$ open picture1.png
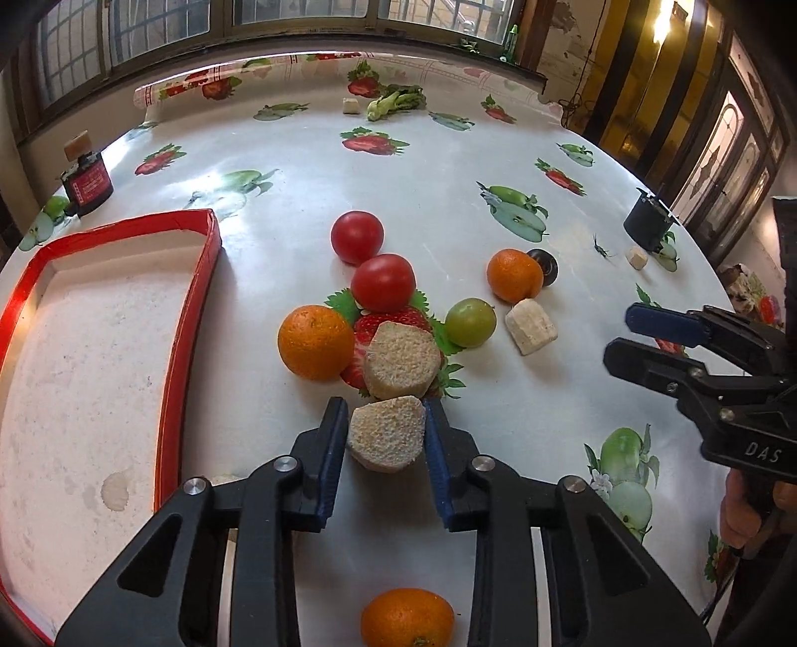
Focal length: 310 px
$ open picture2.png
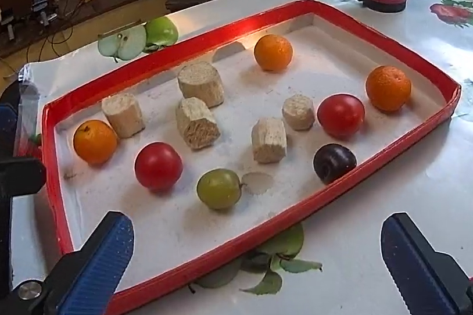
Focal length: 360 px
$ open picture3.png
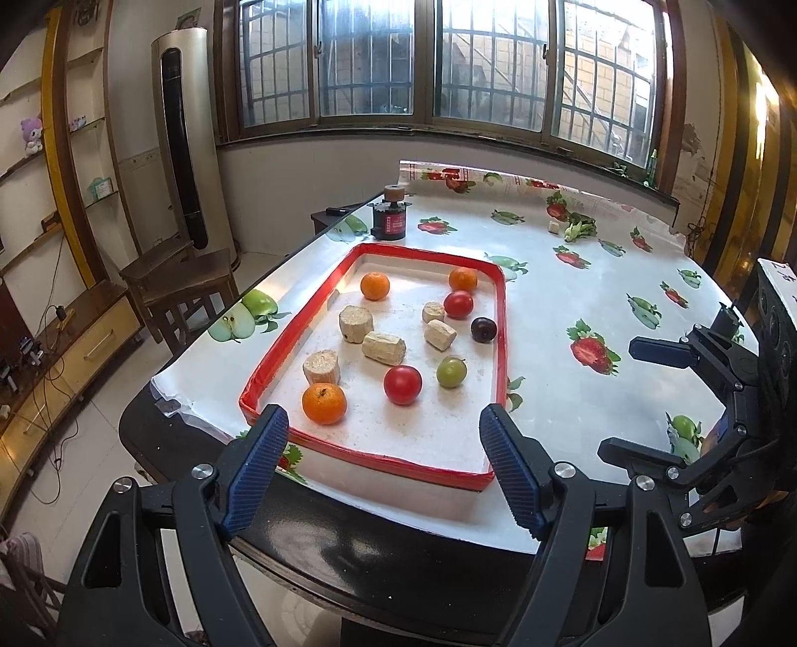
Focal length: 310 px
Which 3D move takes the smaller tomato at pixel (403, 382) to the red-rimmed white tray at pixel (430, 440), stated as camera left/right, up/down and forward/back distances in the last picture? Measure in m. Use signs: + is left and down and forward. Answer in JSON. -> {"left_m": -0.022, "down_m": 0.046, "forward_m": -0.014}
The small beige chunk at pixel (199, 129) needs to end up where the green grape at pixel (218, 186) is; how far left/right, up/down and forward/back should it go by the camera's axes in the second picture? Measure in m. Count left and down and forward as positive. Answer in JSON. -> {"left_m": -0.018, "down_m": 0.033, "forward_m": -0.043}
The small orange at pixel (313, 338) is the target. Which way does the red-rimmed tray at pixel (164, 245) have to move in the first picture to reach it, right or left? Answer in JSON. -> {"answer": "right"}
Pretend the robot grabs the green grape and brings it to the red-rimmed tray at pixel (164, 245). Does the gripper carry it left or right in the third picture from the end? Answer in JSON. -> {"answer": "left"}
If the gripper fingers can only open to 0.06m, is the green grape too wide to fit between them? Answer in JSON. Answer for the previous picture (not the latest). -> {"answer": false}
